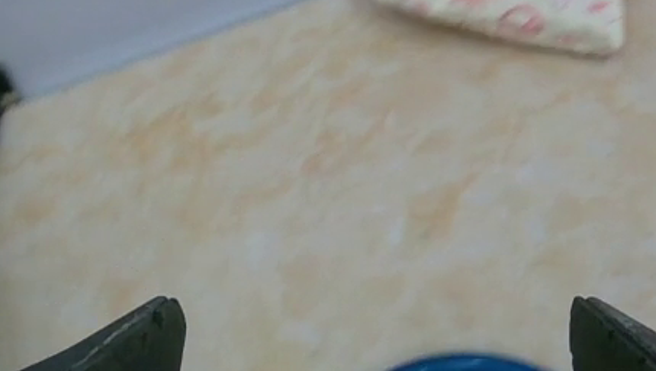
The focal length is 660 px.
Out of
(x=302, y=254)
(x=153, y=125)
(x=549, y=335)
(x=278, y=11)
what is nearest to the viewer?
(x=549, y=335)

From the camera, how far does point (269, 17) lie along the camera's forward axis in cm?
56.2

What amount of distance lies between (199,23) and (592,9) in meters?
0.317

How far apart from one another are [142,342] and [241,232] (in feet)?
0.974

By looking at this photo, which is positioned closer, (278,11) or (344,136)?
(344,136)

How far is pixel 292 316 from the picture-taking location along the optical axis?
37.4cm

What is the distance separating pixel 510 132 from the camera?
1.454 ft

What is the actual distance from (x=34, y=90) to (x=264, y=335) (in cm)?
31.6

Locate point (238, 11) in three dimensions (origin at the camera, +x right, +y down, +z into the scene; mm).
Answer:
(-75, -148, 584)

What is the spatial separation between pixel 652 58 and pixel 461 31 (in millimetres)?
143

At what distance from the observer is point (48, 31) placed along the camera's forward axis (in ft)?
1.772

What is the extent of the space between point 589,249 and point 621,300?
0.037m

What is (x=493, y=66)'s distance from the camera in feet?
1.601

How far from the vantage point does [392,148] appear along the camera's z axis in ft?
1.470

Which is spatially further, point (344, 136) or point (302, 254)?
point (344, 136)

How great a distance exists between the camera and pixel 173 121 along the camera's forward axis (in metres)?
0.496

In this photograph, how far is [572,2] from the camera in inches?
18.43

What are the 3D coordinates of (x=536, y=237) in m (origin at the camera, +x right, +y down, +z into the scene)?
(0.125, 0.031, 0.386)

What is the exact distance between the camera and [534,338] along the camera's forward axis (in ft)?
1.127

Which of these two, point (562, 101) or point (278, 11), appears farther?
point (278, 11)

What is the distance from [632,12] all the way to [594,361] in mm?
455

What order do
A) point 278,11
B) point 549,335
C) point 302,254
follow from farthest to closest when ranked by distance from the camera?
point 278,11 > point 302,254 > point 549,335

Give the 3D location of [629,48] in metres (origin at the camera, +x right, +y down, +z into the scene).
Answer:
(0.225, -0.102, 0.482)
